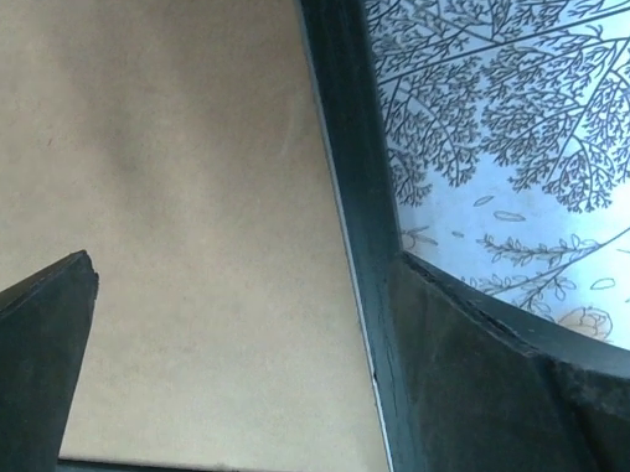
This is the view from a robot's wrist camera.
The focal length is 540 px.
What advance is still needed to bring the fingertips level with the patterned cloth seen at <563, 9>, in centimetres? 4.2 cm forward.
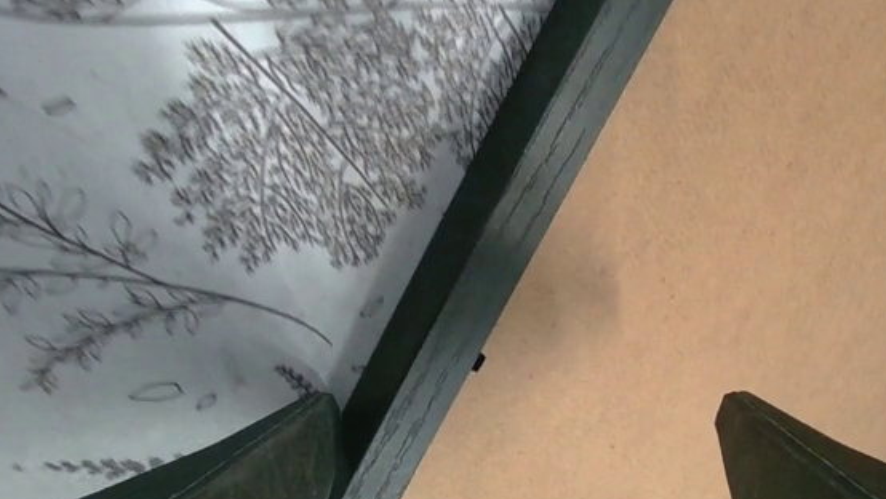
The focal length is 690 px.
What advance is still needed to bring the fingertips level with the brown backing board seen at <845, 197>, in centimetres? 7.9 cm forward.
